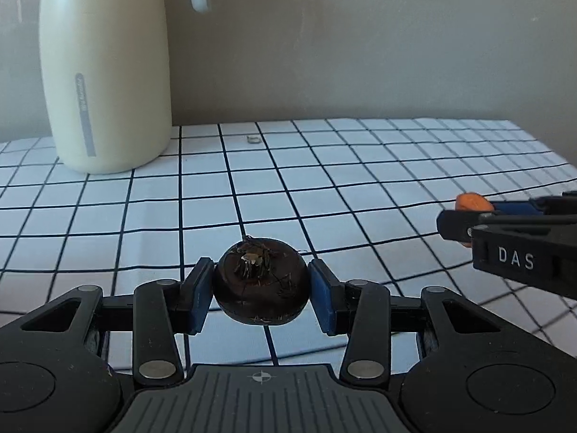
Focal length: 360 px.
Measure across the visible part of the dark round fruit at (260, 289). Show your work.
Real span ≈ 3.4 cm
Edges: (256, 324), (267, 238)
Apparent span = sqrt((267 - 256)^2 + (324 - 238)^2) = 87 px
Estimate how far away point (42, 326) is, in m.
0.07
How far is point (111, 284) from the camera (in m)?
0.22
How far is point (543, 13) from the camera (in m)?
0.46
